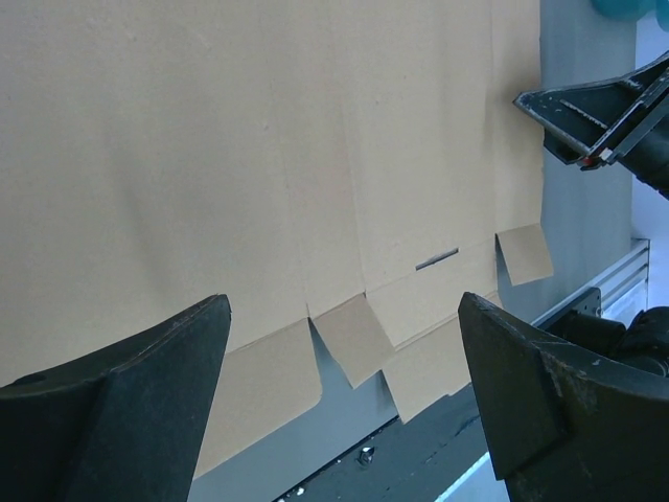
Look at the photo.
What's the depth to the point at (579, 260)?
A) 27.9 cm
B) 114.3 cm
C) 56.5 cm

C

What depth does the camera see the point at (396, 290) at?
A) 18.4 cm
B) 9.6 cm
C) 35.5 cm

C

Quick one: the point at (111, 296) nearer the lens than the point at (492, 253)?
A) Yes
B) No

A

